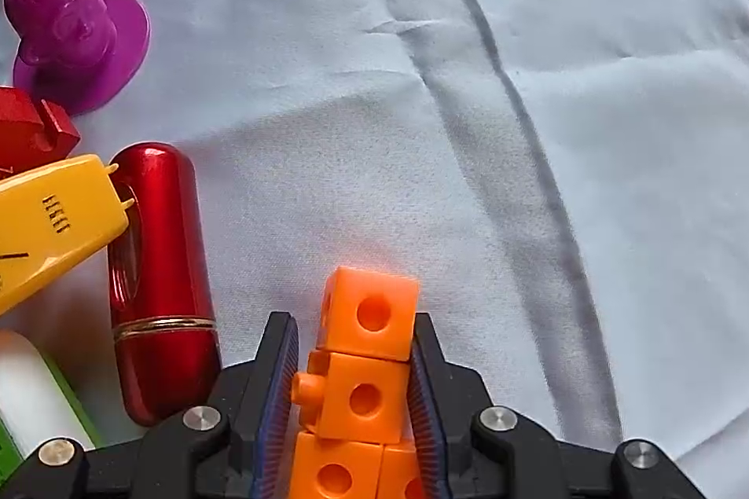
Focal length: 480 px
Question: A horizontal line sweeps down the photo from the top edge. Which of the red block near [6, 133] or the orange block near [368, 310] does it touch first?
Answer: the red block

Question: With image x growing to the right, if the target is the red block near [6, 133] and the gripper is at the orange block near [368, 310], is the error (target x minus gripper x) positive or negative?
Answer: negative

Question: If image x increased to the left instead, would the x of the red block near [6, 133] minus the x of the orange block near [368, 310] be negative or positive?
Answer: positive

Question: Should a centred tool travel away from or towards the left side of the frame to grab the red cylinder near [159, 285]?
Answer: towards

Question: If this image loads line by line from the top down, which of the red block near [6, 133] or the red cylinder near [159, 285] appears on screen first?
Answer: the red block

